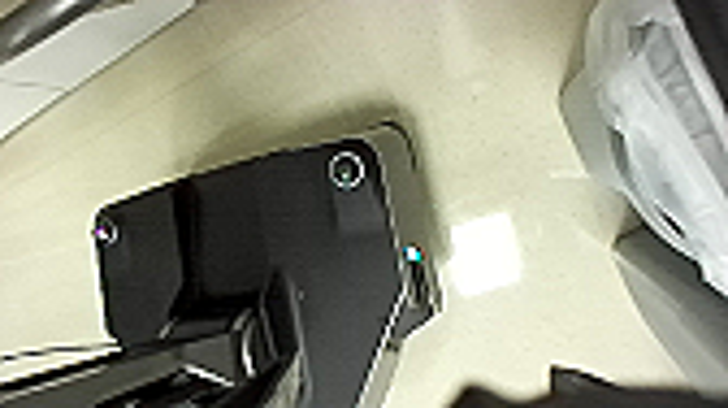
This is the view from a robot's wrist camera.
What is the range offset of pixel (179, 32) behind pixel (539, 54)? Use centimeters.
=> 27.7 cm.
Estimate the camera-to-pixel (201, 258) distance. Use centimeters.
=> 75.2 cm.
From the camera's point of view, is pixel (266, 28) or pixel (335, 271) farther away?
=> Pixel (266, 28).
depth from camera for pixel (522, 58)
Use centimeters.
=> 76.0 cm.
